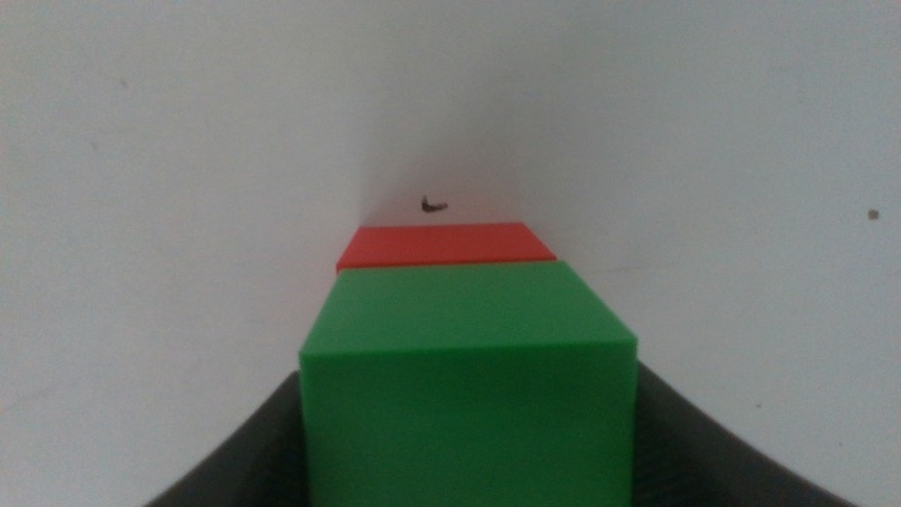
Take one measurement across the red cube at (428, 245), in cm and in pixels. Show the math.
Actual size ~ 4.9 cm
Edge pixels: (345, 250), (539, 239)
Size in pixels = sqrt((539 - 345)**2 + (250 - 239)**2) = 194 px
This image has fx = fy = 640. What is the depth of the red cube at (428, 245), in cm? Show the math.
Depth = focal length * actual size / size in pixels = 640 * 4.9 / 194 = 16.2 cm
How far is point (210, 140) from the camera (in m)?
0.17
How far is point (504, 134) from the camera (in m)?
0.17
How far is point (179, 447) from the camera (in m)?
0.19
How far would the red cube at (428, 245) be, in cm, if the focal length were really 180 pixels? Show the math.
Depth = focal length * actual size / size in pixels = 180 * 4.9 / 194 = 4.5 cm
